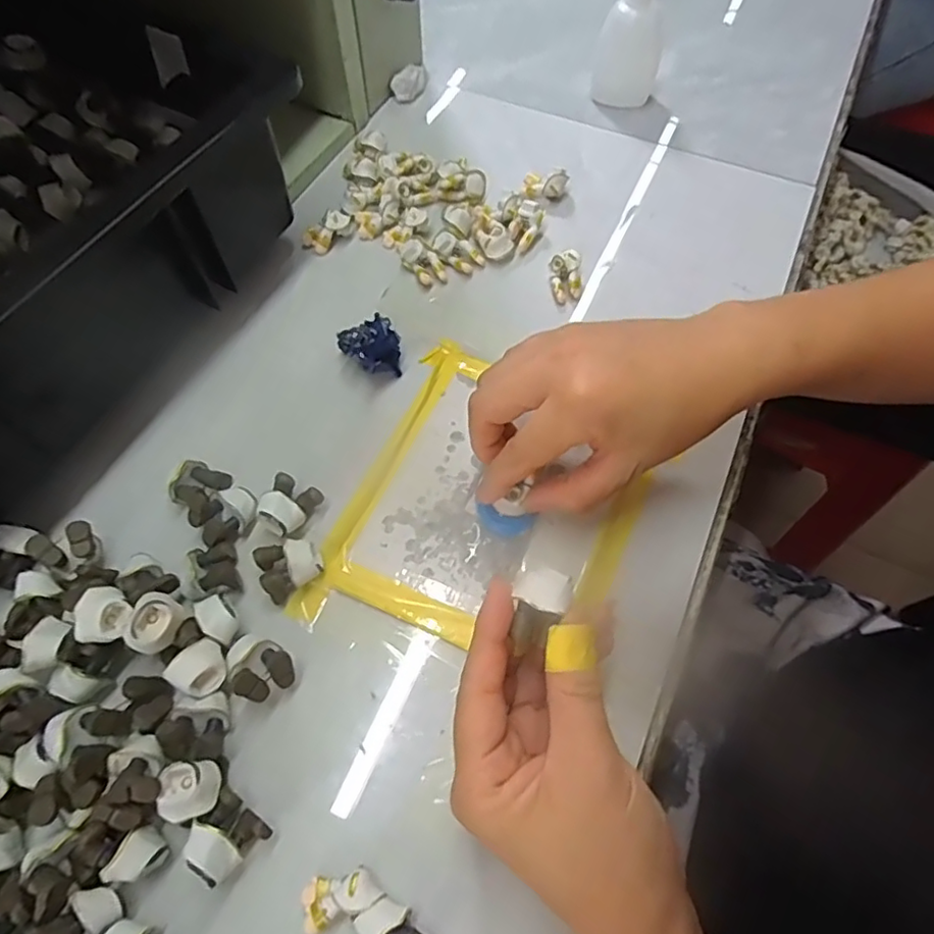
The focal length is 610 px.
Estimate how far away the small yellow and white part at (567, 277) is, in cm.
37.1
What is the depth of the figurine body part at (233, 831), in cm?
23.7
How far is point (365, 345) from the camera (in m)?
0.33
